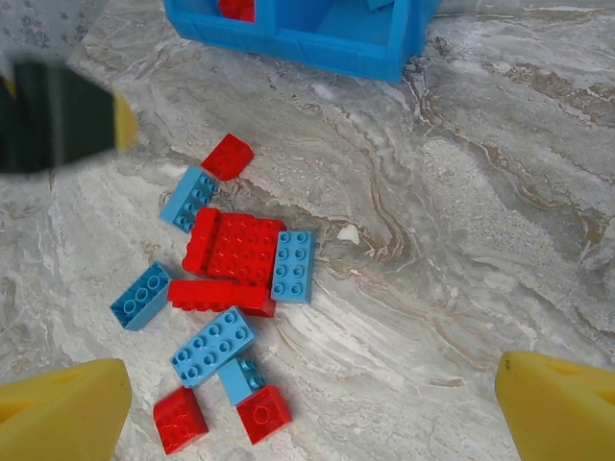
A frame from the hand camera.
1. Viewing this photo on a small screen that starts at the top and scrolls down, which of the light blue lego near x=195, y=189 or the blue brick near x=227, y=335 comes into view first?
the light blue lego
2. Right or left: which direction should I push the light blue lego near x=195, y=189 to close its gap with the photo's centre line?
right
3. Which side edge of the frame is the light blue lego near x=195, y=189 closest to: right or left?
left
